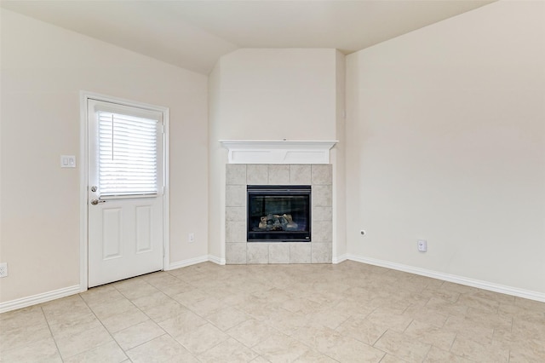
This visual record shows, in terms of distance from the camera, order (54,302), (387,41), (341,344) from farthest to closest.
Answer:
(387,41)
(54,302)
(341,344)

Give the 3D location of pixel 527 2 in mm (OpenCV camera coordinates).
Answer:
(2310, -1623, 2457)

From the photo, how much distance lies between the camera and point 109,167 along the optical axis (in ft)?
9.55

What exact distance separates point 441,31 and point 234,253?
3.50 m

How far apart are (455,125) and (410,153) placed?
0.51m

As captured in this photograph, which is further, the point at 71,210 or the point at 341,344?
the point at 71,210

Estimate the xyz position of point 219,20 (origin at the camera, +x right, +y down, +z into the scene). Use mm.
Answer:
(-544, -1649, 2773)

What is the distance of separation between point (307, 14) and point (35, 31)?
2.56 m

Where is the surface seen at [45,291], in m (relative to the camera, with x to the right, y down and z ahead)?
(-2.11, 1.03, 2.52)

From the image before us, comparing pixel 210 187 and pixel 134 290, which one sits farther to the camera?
pixel 210 187

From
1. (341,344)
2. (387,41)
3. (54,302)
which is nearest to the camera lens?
(341,344)

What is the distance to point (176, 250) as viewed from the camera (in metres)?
3.49

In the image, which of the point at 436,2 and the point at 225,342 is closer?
the point at 225,342

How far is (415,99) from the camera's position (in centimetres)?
314

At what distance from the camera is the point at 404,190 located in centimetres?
325

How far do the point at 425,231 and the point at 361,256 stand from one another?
877mm

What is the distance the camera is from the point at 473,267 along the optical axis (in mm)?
2801

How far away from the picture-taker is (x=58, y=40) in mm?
2617

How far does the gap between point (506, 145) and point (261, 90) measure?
8.82ft

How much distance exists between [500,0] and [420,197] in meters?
2.03

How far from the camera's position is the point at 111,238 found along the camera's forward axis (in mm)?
2951

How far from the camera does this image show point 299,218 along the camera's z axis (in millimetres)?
3656

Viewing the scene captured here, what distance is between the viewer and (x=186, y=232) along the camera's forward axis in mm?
3592
